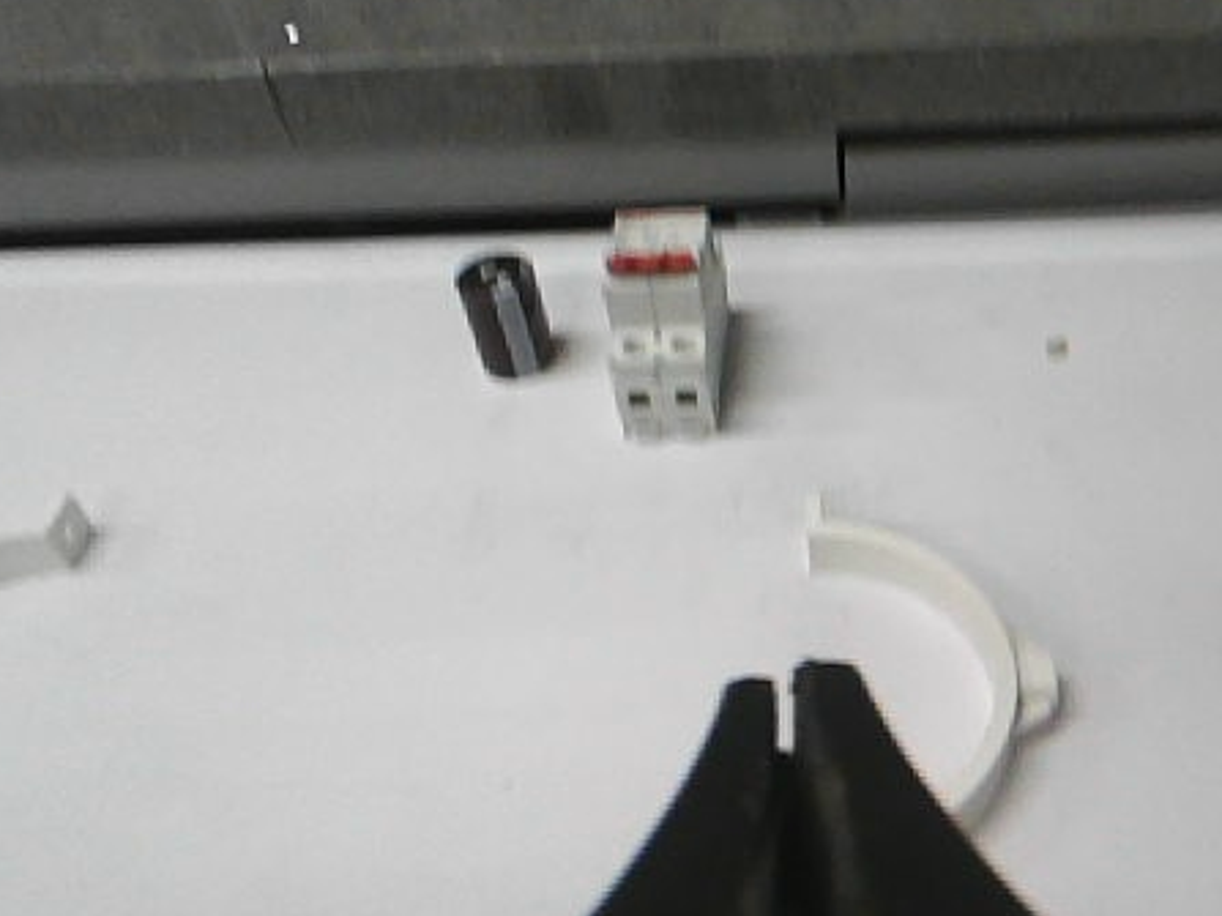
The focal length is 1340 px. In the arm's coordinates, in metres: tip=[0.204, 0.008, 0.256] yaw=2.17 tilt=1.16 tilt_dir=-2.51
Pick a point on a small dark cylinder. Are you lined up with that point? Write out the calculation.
Small dark cylinder: at (498, 288)
Where the gripper would land if it went straight down: below the picture
Offset right in the picture ≈ -0.128 m
Offset up in the picture ≈ 0.331 m
Picture right, in the arm's axes = (cos(yaw), sin(yaw)) = (cos(2.17), sin(2.17)) = (-0.564, 0.826)
Picture up, in the arm's axes = (-sin(yaw), cos(yaw)) = (-0.826, -0.564)
Move = offset right * picture right + offset up * picture up = -0.128 * (-0.564, 0.826) + 0.331 * (-0.826, -0.564) = (-0.201, -0.292) m
Goal = tip + move = (0.204, 0.008) + (-0.201, -0.292) = (0.003, -0.284) m
Length of the move = sqrt((-0.201)^2 + (-0.292)^2) = 0.354 m
Lined up (within 0.02 m)? 0.354 >= 0.02, so no
